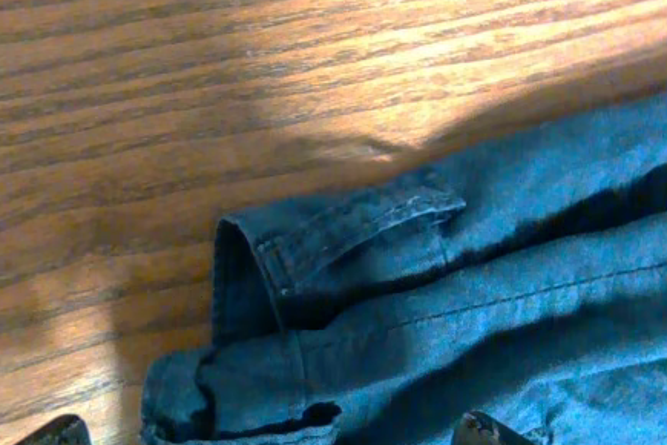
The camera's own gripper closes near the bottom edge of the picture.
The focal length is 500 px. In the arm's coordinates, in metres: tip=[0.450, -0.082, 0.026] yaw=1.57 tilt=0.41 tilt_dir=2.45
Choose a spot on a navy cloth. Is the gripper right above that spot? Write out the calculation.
Navy cloth: at (523, 286)
Going straight down, the gripper lands at: (264, 429)
Offset right in the picture ~ 0.063 m
Offset up in the picture ~ 0.026 m
Picture right, in the arm's axes = (cos(yaw), sin(yaw)) = (cos(1.57), sin(1.57)) = (0.001, 1.000)
Picture up, in the arm's axes = (-sin(yaw), cos(yaw)) = (-1.000, 0.001)
Move = offset right * picture right + offset up * picture up = 0.063 * (0.001, 1.000) + 0.026 * (-1.000, 0.001) = (-0.026, 0.063) m
Goal = tip + move = (0.450, -0.082) + (-0.026, 0.063) = (0.424, -0.019) m
Length of the move = sqrt((-0.026)**2 + 0.063**2) = 0.068 m
Lined up (within 0.02 m)? 0.068 >= 0.02, so no
